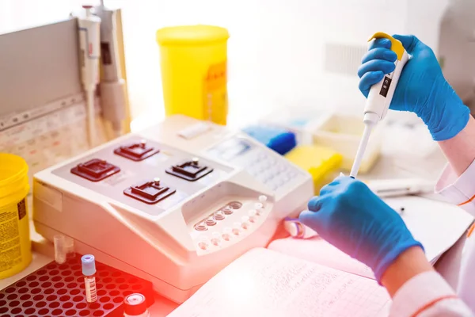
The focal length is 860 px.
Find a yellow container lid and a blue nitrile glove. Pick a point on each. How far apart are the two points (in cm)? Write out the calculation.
Yellow container lid: pixel (191, 35), depth: about 163.6 cm
Blue nitrile glove: pixel (358, 224), depth: about 110.9 cm
Gap across the image: about 40.0 cm
Depth gap = 163.6 - 110.9 = 52.7 cm
Straight-line distance = sqrt(gap across the image^2 + depth gap^2) = sqrt(40.0^2 + 52.7^2) = 66.2 cm
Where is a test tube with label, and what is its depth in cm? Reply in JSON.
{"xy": [89, 277], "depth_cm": 122.7}
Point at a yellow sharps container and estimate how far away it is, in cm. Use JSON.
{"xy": [195, 71], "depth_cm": 163.6}
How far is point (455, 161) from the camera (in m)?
1.33
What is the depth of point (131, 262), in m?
1.27
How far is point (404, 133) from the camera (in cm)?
184.3
